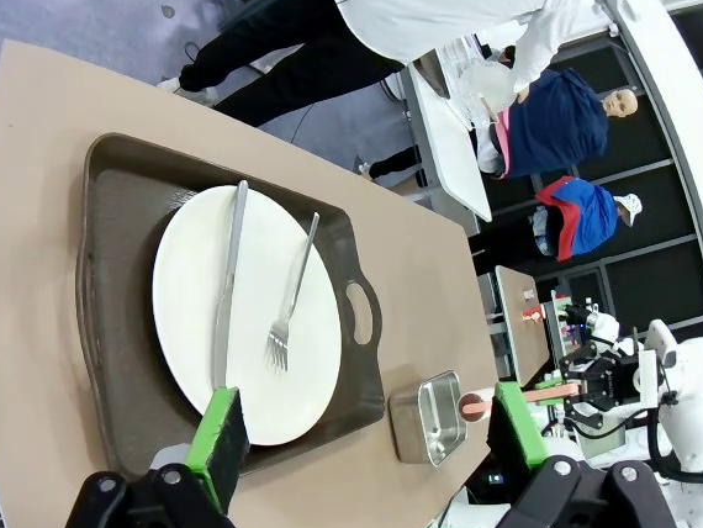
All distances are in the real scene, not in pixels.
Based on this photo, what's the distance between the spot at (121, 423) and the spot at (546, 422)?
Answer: Approx. 209 centimeters.
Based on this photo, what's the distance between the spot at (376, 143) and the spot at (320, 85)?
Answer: Approx. 184 centimeters.
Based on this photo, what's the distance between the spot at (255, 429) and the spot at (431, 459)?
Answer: Approx. 31 centimeters.
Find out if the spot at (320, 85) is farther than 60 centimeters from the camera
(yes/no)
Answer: Yes.
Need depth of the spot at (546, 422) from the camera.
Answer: Approx. 193 centimeters.
